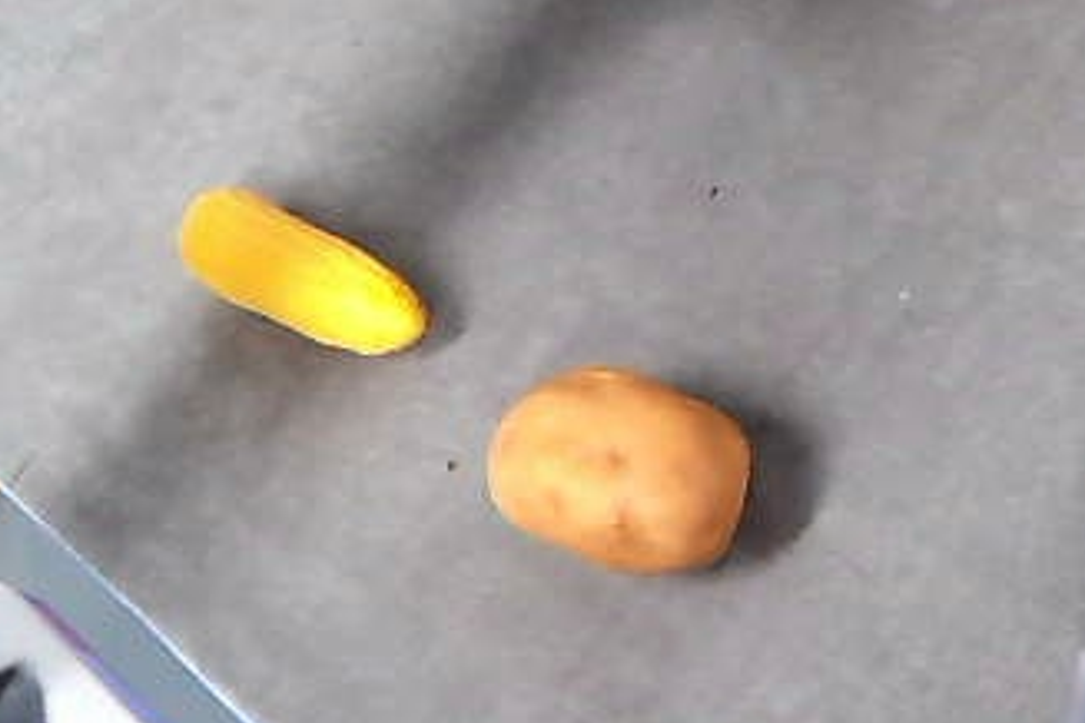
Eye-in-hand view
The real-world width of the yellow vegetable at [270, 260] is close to 4 centimetres.
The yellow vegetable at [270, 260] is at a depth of 59 centimetres.
